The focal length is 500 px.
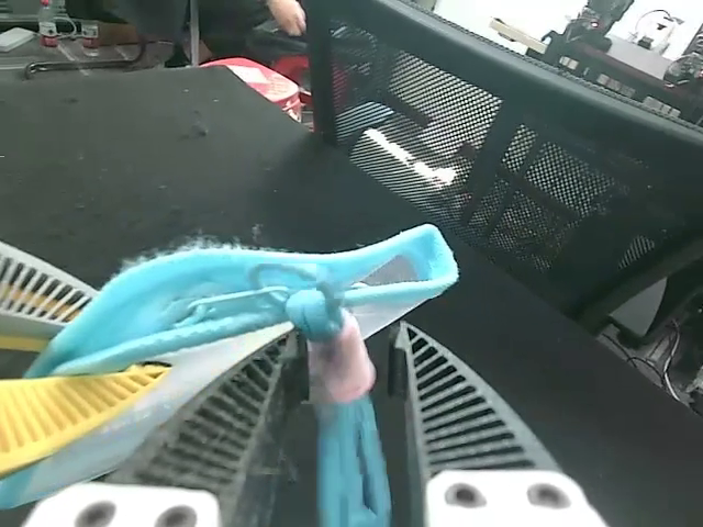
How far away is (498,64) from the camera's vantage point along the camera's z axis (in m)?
0.46

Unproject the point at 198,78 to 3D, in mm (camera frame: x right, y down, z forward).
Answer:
(-187, -228, 634)

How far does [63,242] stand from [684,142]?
1.613 feet

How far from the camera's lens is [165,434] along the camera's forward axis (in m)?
0.09

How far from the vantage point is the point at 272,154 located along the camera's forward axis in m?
0.55

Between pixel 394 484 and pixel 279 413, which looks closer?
pixel 279 413

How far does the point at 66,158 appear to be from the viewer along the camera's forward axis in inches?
18.40

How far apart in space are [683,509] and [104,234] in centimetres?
47.6

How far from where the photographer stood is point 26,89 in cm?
53.6

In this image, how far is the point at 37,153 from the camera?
46.5 centimetres

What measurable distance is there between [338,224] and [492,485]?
0.42 metres

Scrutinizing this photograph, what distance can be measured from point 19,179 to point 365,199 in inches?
12.54

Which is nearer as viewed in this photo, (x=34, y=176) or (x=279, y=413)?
(x=279, y=413)

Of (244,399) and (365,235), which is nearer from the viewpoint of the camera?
(244,399)

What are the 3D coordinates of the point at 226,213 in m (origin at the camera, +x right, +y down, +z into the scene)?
(-0.110, -0.041, 0.462)

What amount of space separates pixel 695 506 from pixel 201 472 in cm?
40.0

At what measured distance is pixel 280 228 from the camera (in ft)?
1.51

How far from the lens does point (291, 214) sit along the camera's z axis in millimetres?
482

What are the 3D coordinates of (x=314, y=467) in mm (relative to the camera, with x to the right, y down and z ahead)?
(-19, 128, 305)

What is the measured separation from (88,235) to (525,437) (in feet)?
1.31

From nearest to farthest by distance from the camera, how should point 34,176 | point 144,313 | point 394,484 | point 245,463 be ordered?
point 245,463 → point 144,313 → point 394,484 → point 34,176

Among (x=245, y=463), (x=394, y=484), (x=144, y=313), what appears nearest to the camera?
(x=245, y=463)

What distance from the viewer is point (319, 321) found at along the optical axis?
0.436 feet
